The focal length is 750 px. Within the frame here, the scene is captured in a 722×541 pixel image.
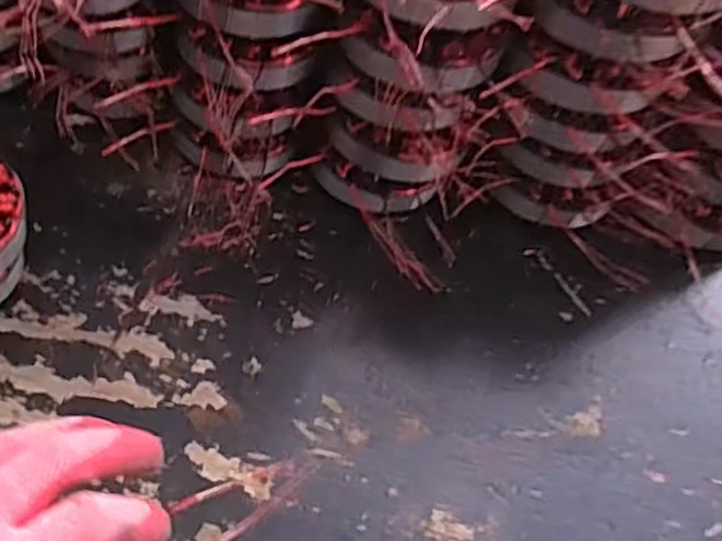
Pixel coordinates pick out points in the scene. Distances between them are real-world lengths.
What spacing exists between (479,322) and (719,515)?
0.147m

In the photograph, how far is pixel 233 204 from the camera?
1.500 ft

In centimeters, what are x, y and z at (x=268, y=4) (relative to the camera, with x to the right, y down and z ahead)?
(-5.1, -14.1, 39.0)

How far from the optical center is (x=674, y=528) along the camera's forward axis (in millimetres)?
425

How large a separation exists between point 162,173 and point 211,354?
0.130 meters

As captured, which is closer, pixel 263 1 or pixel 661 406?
pixel 263 1

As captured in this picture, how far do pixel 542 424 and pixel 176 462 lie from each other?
0.198 metres

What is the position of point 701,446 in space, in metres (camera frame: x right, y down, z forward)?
(0.173, 0.093, 0.455)

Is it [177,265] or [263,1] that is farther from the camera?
[177,265]

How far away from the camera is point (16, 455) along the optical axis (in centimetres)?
25.6

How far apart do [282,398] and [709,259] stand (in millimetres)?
296

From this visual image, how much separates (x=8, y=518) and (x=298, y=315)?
0.218 m

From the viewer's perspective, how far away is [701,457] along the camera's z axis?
17.75 inches

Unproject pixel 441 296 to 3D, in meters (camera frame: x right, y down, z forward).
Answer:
(0.042, 0.015, 0.463)

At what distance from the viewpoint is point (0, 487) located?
245 mm

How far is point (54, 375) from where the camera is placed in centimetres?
37.2

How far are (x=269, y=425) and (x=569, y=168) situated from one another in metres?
0.227

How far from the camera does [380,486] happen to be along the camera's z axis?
0.391 m

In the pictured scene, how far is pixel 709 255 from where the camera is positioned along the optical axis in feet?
1.751

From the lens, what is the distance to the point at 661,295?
1.634 ft
